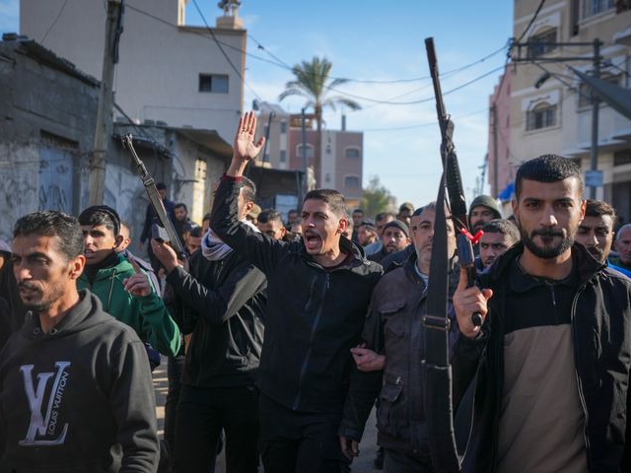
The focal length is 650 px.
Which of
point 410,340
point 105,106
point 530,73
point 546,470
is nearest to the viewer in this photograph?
point 546,470

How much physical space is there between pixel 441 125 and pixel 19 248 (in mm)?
1937

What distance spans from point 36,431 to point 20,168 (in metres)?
12.1

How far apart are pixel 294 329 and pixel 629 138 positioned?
23.2 m

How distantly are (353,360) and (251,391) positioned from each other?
3.02 feet

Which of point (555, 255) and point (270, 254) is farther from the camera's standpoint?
point (270, 254)

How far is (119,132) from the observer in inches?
787

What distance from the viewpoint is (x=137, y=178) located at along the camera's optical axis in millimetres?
19489

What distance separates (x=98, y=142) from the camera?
11.8 meters

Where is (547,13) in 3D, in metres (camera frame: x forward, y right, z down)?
(29.83, 10.66, -10.25)

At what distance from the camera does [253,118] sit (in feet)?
13.1

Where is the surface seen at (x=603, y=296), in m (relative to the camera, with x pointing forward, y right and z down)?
(2.77, 1.23, 0.25)

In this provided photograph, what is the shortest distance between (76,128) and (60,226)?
14.1m

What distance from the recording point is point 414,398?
3451 mm

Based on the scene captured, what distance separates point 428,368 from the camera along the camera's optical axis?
218 centimetres

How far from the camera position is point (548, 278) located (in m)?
2.82

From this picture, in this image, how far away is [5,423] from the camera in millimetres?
2888

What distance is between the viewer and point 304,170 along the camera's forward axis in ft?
101

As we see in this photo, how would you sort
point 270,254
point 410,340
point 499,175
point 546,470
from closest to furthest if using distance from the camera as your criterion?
point 546,470, point 410,340, point 270,254, point 499,175

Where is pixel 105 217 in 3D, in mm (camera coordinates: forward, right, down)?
(4279, -1372, -125)

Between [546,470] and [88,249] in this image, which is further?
[88,249]

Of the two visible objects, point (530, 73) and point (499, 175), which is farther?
point (499, 175)

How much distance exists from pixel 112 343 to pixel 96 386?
19 centimetres
